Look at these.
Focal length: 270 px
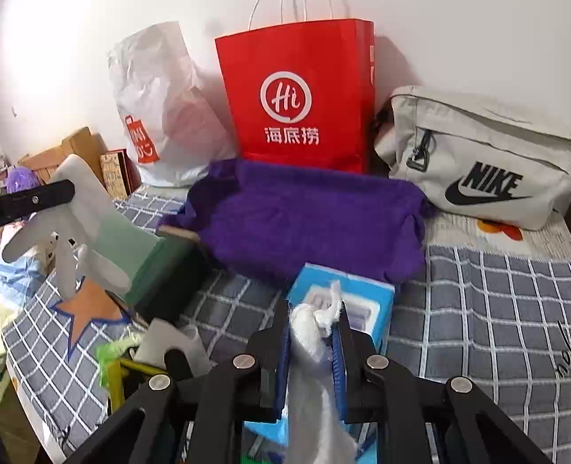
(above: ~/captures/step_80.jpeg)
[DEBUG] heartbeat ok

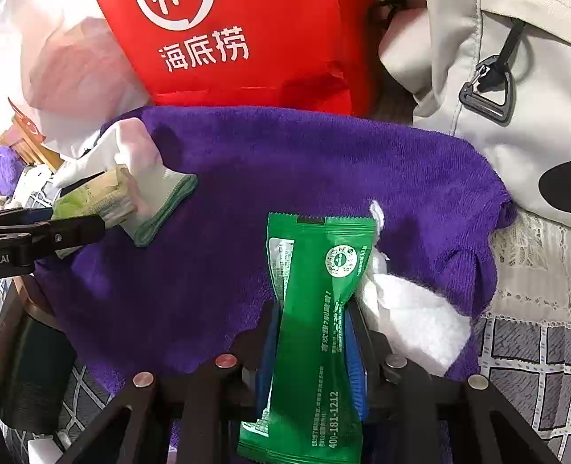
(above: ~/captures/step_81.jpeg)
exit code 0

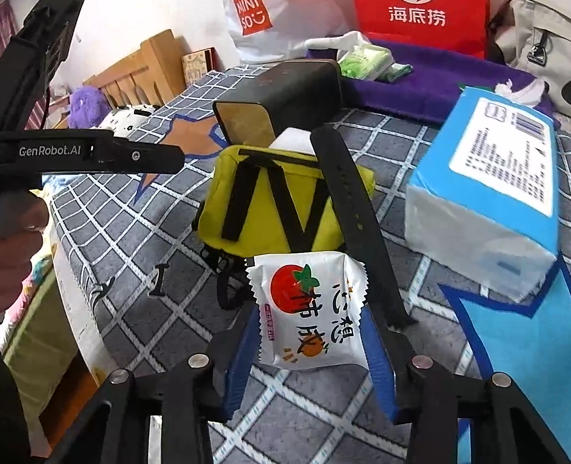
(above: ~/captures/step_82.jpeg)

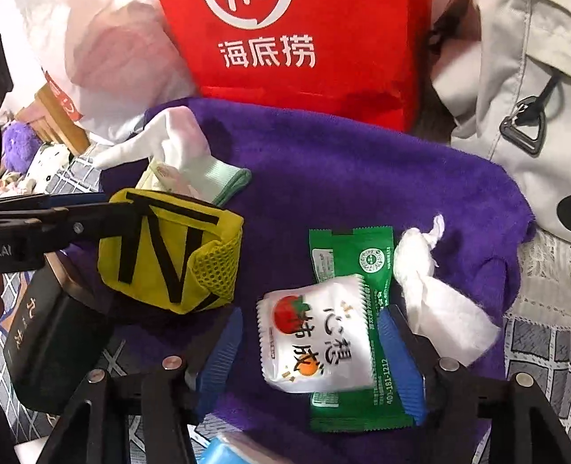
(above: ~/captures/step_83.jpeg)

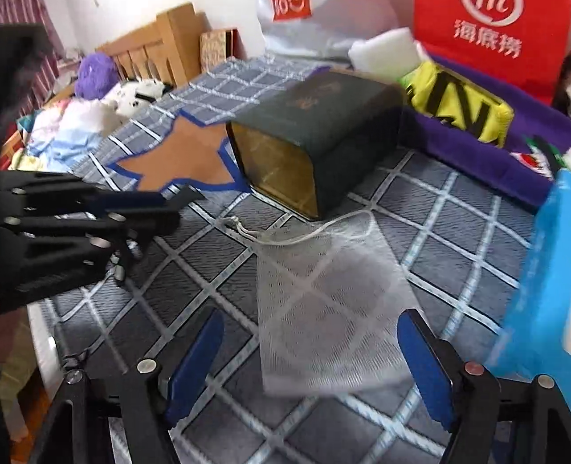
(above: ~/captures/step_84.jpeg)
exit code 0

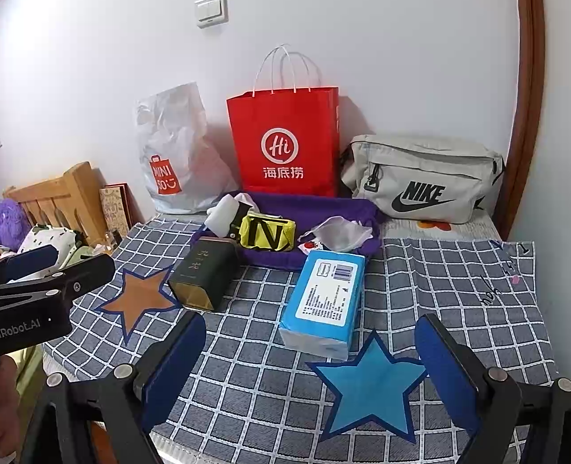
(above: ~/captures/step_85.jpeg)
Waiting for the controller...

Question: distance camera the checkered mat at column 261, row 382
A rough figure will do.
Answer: 32 cm

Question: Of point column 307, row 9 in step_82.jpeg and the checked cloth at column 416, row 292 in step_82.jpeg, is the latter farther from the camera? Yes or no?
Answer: no

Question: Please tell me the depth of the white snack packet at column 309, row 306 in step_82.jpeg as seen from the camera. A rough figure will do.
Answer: 12 cm

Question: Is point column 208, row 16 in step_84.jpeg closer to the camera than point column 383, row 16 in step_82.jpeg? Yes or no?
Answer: no

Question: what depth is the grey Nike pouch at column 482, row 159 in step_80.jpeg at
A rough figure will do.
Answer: 30 cm

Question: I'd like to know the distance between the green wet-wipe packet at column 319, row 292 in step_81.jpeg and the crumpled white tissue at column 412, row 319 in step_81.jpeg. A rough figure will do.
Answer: 4 cm

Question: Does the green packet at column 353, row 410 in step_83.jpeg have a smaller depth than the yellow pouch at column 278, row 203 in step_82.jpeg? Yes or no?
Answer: yes

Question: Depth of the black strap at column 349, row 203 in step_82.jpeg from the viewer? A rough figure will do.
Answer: 14 cm

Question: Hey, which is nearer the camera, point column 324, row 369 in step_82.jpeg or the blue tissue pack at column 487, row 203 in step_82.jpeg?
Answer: the blue tissue pack at column 487, row 203 in step_82.jpeg

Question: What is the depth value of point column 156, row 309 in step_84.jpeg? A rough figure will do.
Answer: 16 cm

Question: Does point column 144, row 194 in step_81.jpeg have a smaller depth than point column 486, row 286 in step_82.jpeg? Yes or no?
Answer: no

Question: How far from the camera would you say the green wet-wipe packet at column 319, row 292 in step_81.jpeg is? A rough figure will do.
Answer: 11 cm

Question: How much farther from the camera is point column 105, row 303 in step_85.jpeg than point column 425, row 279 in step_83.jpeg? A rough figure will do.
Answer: 32 cm

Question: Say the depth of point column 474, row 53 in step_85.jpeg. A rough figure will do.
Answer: 44 cm

